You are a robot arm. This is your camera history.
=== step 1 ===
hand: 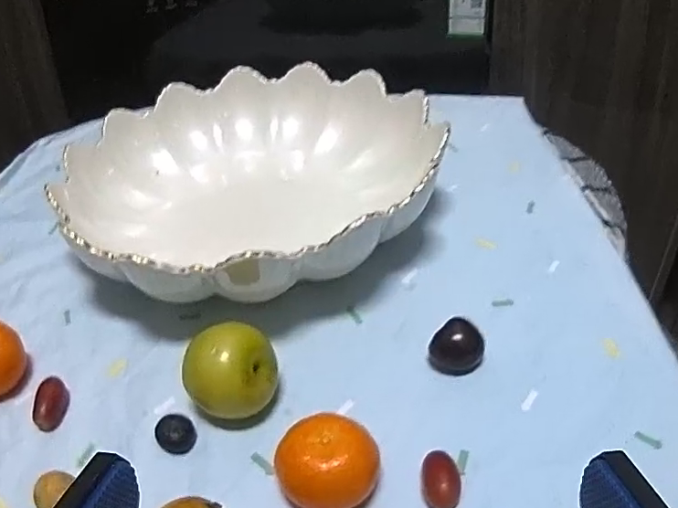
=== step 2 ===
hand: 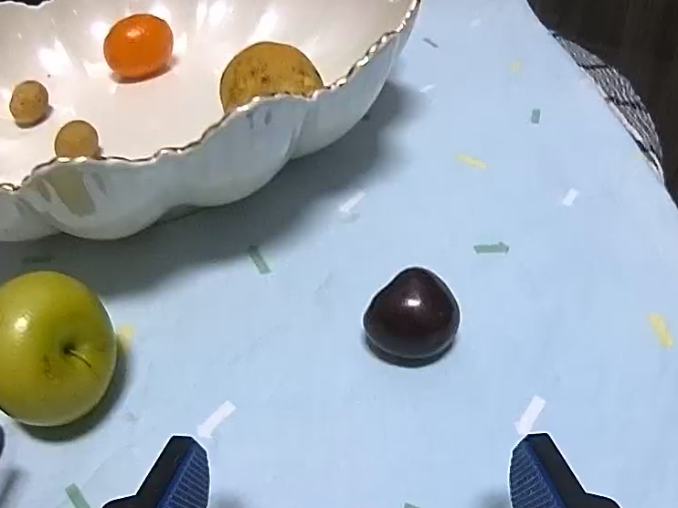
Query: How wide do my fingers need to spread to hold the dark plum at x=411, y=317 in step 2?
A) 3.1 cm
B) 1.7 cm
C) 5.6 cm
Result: A)
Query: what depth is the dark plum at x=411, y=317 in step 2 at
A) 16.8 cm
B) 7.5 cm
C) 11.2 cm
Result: A)
